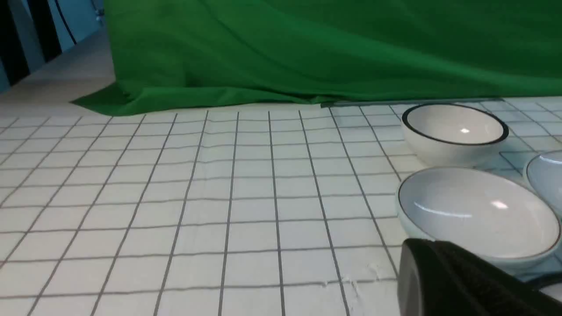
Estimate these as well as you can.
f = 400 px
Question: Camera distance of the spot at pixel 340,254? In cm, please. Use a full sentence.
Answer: The spot at pixel 340,254 lies at roughly 36.3 cm from the camera.

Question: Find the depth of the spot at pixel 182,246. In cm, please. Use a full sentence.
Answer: The photo places the spot at pixel 182,246 at a depth of 38.4 cm.

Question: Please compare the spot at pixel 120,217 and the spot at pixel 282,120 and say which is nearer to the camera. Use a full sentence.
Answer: Between the spot at pixel 120,217 and the spot at pixel 282,120, the one closer to the camera is the spot at pixel 120,217.

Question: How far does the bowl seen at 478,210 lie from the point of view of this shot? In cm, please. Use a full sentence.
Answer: The bowl seen at 478,210 lies at roughly 39.8 cm from the camera.

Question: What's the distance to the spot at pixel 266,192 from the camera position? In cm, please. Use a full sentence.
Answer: Measured from the camera, the spot at pixel 266,192 is 45.0 cm away.

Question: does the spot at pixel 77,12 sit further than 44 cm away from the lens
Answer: Yes

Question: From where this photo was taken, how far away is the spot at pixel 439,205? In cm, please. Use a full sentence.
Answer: The spot at pixel 439,205 is at a depth of 40.6 cm.

